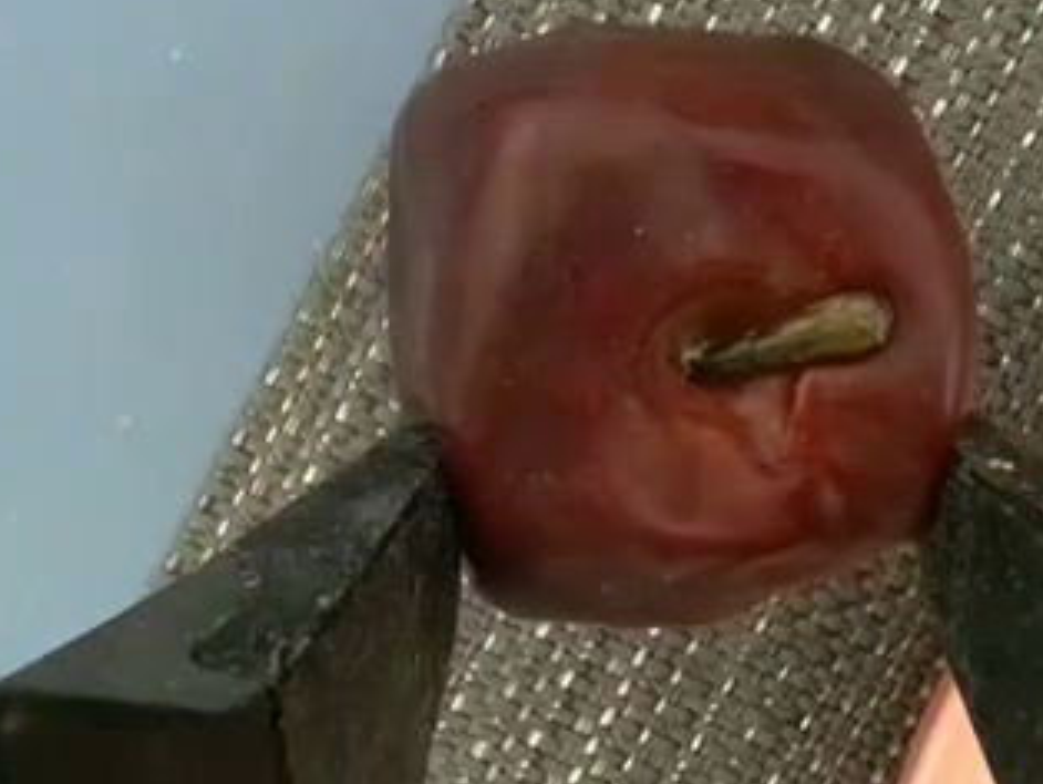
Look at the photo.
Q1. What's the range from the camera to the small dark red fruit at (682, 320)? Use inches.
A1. It's roughly 3.5 in from the lens.

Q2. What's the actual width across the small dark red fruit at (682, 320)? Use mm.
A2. roughly 51 mm

